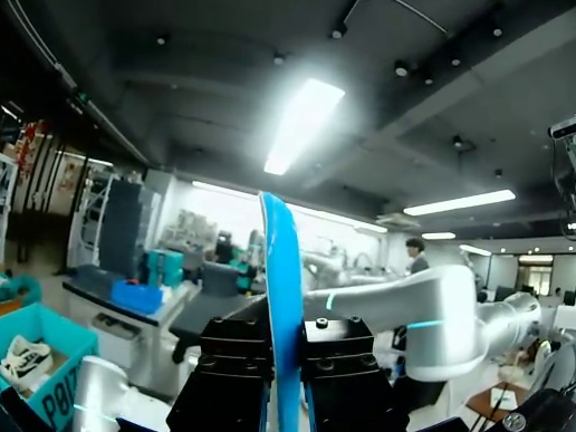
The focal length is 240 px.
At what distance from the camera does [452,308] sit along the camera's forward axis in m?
0.259

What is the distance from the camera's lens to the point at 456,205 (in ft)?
10.295

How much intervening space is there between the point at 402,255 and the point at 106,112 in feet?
21.056

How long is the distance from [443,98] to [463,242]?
4.962m

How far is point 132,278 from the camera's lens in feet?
4.709

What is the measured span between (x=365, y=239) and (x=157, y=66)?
4.936 metres

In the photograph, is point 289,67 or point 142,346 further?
point 289,67

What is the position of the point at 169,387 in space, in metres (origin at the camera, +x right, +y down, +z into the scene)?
(-0.734, 1.074, 1.038)

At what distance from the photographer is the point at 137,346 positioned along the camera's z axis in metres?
1.171

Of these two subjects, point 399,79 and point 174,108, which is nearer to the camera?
point 399,79

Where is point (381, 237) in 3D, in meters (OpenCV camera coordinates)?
(2.085, 0.477, 4.991)

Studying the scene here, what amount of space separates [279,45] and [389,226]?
4320mm

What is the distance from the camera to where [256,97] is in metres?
2.598

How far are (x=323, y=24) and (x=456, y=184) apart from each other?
10.094ft

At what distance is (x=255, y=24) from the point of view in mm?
1616

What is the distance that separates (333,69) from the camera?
6.614 feet

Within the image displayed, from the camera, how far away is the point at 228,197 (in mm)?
4907

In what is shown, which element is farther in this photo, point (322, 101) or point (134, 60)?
point (134, 60)

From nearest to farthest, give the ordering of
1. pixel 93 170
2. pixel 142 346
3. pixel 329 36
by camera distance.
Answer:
1. pixel 142 346
2. pixel 329 36
3. pixel 93 170

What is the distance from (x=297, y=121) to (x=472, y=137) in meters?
2.211

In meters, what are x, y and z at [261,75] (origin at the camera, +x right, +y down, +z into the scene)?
(-0.293, -1.588, 2.319)

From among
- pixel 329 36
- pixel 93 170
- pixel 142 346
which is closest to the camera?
pixel 142 346

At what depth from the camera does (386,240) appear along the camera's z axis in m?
4.967
